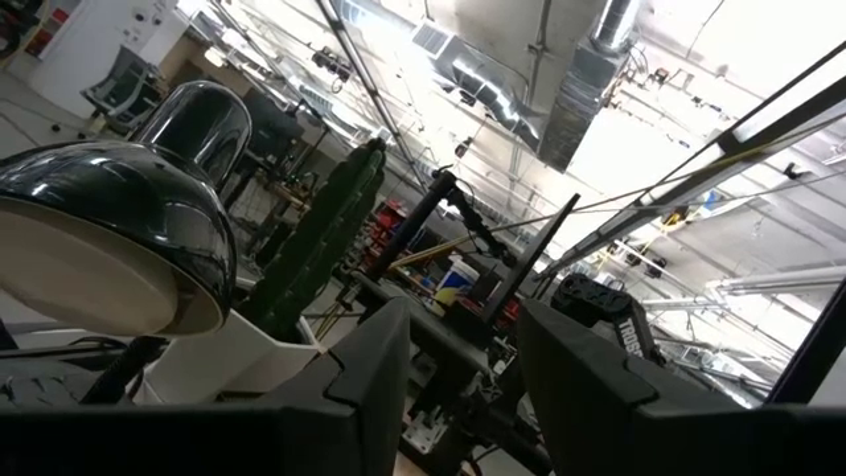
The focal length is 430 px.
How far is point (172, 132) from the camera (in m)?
0.239
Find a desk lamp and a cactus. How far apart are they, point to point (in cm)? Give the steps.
Desk lamp: pixel (119, 242), depth ≈ 18.1 cm
Cactus: pixel (298, 271), depth ≈ 44.7 cm
Gap across the image ≈ 3.1 cm
Depth gap = 44.7 - 18.1 = 26.6 cm
Distance = √(gap across the image² + depth gap²) = √(3.1² + 26.6²) = 26.8 cm
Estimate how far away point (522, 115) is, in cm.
378.8
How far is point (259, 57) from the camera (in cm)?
515.0
